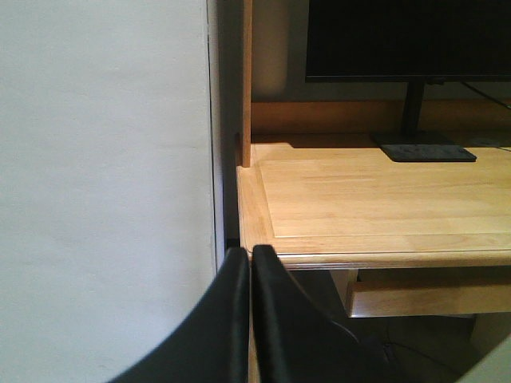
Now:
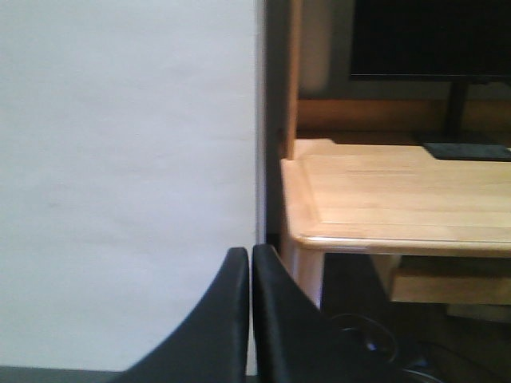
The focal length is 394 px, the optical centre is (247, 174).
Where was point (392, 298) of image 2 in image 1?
[351, 314]
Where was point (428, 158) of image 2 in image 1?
[386, 161]
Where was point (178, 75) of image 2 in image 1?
[120, 79]
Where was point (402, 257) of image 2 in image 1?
[359, 270]
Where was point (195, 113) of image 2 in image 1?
[141, 120]
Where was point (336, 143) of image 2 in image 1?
[294, 147]
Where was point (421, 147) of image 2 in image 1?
[379, 149]
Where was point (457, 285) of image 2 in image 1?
[416, 296]
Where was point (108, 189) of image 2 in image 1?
[48, 204]
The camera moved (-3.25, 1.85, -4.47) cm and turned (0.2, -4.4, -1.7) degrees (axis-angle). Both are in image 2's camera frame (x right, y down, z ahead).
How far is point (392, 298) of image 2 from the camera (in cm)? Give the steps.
Same point in image 1: (351, 314)
Lens distortion: small
Corrected for the turn = (351, 314) rotated by (-0.2, 4.4, 1.7) degrees = (380, 322)
Shift in y = 322 − 298 = 24 px
Pixels from centre = 322 − 174 = 148 px
Depth = (focal length × move down − pixels from centre × move ahead) / shift = (394 × 1.85 − 148 × (-4.47)) / 24 = (728.9 − (-661.56)) / 24 = 1390.46 / 24 = 57.9 cm
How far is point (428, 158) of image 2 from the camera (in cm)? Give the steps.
Same point in image 1: (386, 161)
Lens distortion: small
Corrected for the turn = (386, 161) rotated by (-0.2, 4.4, 1.7) degrees = (421, 167)
Shift in y = 167 − 158 = 9 px, too small to triangulate
Depth ≈ 83.0 cm
